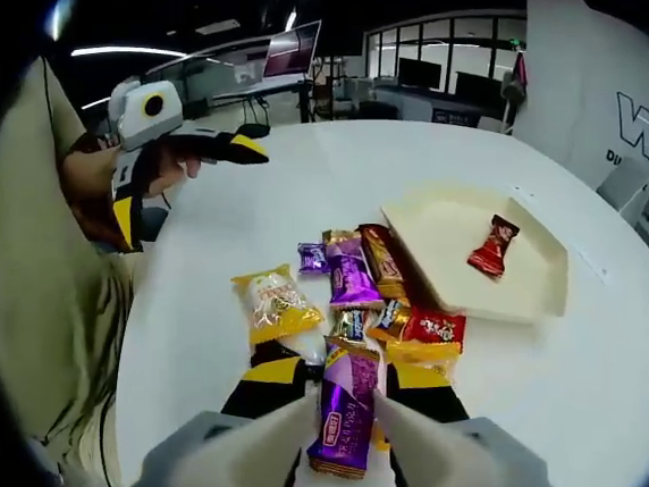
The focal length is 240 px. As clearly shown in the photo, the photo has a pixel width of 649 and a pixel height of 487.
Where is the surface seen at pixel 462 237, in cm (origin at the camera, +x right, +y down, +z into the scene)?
(14.6, -0.7, 22.4)

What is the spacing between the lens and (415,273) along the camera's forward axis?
185 millimetres

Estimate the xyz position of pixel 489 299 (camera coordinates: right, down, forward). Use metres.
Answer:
(0.139, 0.046, 0.164)

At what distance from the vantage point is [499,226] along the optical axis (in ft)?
0.71

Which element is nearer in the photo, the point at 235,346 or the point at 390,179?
the point at 235,346

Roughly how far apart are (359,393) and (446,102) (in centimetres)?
232.1

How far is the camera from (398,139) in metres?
0.51

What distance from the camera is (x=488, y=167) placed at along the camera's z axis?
40.3 centimetres

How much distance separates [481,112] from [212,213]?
247.4 centimetres

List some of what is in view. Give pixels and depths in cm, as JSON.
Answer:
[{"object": "shallow cream tray", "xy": [534, 293], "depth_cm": 15.8}, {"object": "red packet", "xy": [435, 328], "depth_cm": 14.5}, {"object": "orange-brown bar", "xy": [382, 259], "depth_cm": 19.5}, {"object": "small purple sweet", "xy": [312, 258], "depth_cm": 20.9}, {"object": "purple wrapped snack bar", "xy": [343, 410], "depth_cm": 10.3}, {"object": "yellow packet", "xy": [272, 302], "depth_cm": 16.5}]

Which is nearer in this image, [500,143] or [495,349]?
[495,349]

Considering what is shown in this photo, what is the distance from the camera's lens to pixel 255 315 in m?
0.16

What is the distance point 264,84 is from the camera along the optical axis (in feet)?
2.36

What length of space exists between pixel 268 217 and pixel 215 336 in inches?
6.04

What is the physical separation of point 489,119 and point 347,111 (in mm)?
2694

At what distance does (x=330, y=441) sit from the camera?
9.2cm

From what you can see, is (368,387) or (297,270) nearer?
(368,387)

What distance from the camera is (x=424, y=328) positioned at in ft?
0.48
